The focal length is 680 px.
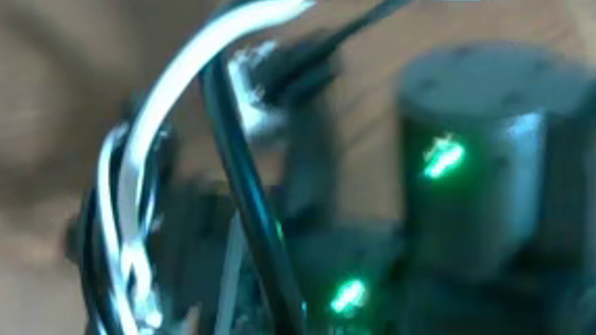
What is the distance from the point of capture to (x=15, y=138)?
0.355 m

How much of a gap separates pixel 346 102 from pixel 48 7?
23.8 centimetres

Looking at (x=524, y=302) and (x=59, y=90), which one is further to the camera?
(x=59, y=90)

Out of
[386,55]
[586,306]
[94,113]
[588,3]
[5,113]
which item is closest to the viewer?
[586,306]

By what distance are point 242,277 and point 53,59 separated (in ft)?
0.655

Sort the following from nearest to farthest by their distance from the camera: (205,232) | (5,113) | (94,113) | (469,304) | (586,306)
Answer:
(586,306) → (469,304) → (205,232) → (5,113) → (94,113)

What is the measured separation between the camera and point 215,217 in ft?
0.820

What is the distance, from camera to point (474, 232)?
0.201 metres

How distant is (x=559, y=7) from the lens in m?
0.826

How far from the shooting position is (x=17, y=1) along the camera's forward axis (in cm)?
36.9

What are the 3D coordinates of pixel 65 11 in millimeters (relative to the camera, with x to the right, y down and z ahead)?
(-134, -90, 387)

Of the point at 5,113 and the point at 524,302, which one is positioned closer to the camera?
the point at 524,302

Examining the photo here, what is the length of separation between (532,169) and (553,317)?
0.051 meters

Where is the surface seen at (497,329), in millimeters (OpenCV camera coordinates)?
(65, 53, 224)

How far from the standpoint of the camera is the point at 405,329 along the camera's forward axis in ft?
0.787

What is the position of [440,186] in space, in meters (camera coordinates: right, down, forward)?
(0.041, 0.005, 0.197)

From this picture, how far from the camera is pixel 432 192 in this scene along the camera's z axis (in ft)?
0.654

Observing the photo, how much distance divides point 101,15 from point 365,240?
0.774ft

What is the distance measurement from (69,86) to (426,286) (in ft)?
0.795

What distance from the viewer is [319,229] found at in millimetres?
267

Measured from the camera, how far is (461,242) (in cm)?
20.5

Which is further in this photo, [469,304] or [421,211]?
[469,304]
